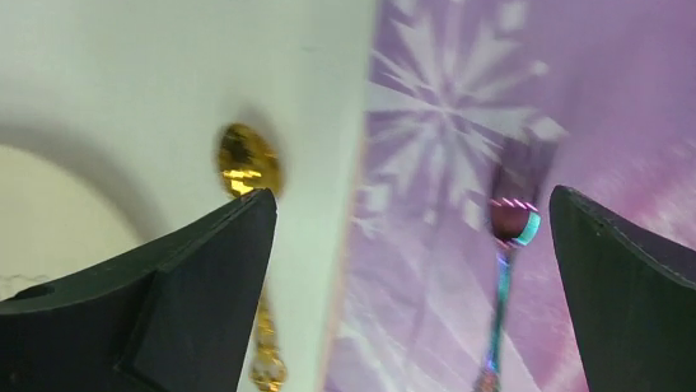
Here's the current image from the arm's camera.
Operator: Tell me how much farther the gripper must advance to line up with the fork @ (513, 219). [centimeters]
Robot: 5.6 centimeters
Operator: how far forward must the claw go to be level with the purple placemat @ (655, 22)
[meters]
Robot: 0.122 meters
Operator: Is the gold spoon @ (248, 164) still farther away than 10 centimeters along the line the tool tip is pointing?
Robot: nope
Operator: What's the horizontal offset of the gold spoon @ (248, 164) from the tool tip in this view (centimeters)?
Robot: left by 8.2 centimeters
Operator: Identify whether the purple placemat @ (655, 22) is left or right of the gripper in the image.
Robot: right
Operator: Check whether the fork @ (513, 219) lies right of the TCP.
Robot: yep
